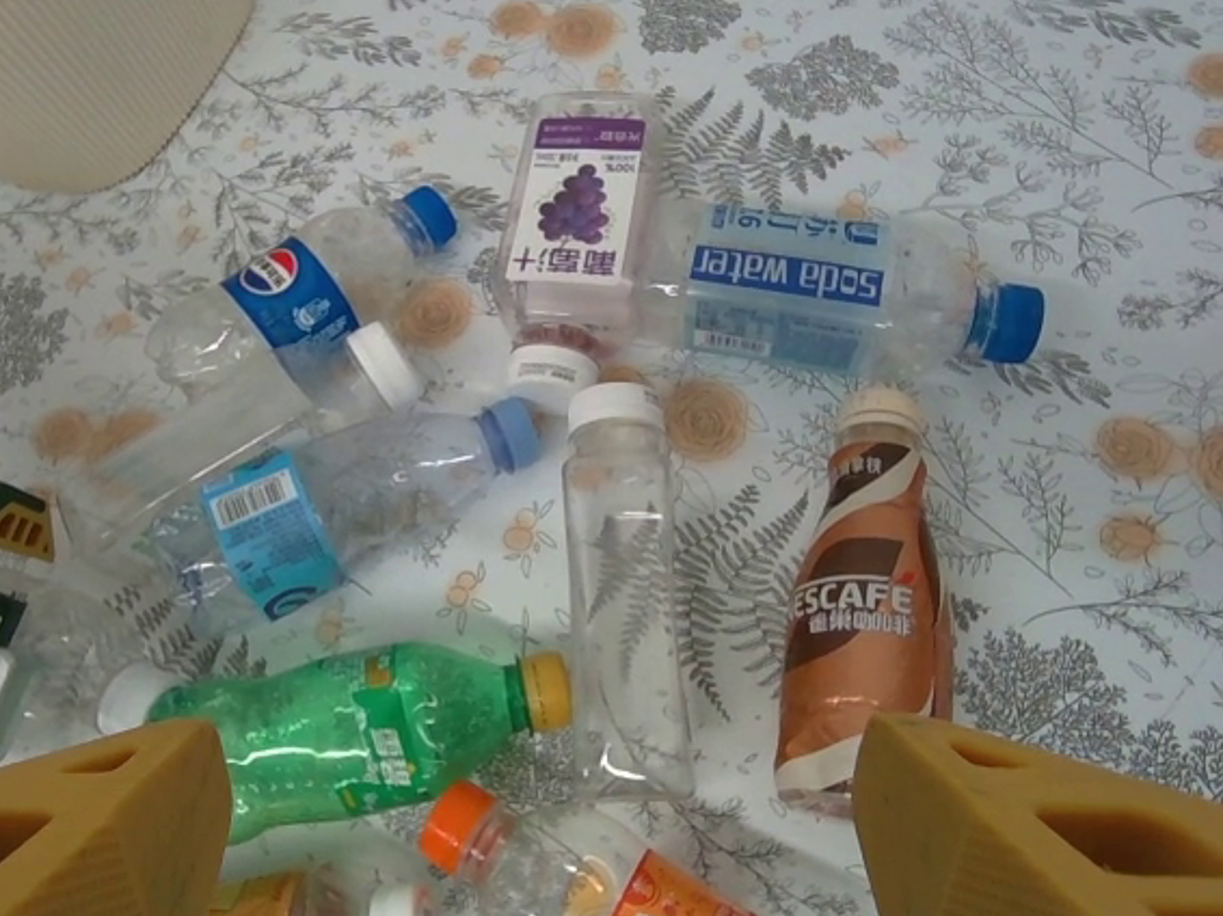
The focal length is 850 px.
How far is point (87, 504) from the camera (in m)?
0.373
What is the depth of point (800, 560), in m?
0.356
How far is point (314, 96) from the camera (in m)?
0.504
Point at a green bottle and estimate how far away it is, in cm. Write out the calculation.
Location: (353, 733)
Endpoints: (330, 657), (342, 816)
Size in the image = sqrt((342 - 330)**2 + (816 - 657)**2) = 159 px
Real size ~ 5.8 cm
Distance from the camera = focal length * real size / size in the image = 850 * 5.8 / 159 = 31.0 cm
